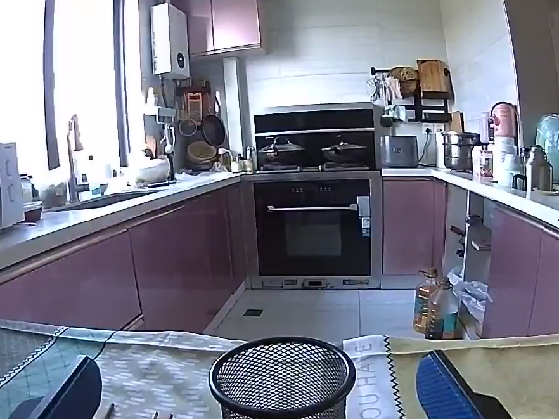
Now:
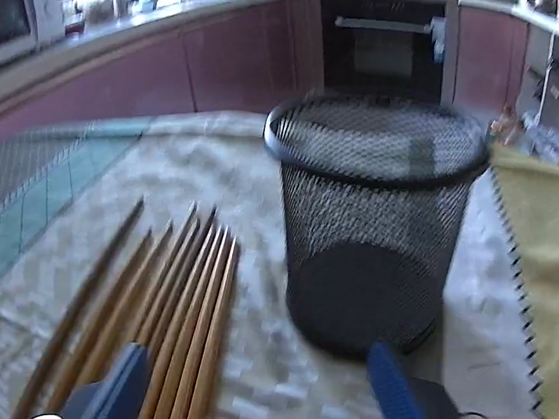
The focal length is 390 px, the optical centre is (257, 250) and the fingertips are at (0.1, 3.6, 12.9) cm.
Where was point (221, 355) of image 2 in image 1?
out of view
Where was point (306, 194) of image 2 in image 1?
out of view
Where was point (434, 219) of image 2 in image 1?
out of view
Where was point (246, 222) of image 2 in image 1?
out of view
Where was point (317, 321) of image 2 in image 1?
out of view
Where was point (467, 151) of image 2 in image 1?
[341, 382]
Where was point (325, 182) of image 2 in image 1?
[250, 415]
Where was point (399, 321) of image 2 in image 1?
out of view
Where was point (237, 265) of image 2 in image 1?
out of view
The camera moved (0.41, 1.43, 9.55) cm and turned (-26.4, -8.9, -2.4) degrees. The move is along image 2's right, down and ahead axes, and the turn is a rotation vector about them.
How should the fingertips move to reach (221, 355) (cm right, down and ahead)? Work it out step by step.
Same point in image 1: out of view, so can't triangulate
Estimated depth ~ 18.4 cm
Right of the camera ~ -1.8 cm
Down from the camera ~ 5.1 cm
From the fingertips = (right, down, depth) - fingertips = (-1.8, 5.1, 18.4) - (0.1, 3.6, 12.9) = (-1.9, 1.5, 5.5) cm
If I closed now, would that point be between the fingertips? no
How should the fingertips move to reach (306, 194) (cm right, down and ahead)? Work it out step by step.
Same point in image 1: out of view, so can't triangulate
Estimated depth ~ 13.3 cm
Right of the camera = (x - centre x) * depth / focal length = (306 - 257) * 13.3 / 390 = 1.7 cm
Down from the camera = (y - centre y) * depth / focal length = (194 - 250) * 13.3 / 390 = -1.9 cm
From the fingertips = (right, down, depth) - fingertips = (1.7, -1.9, 13.3) - (0.1, 3.6, 12.9) = (1.6, -5.5, 0.4) cm
If I closed now, would that point be between the fingertips? no
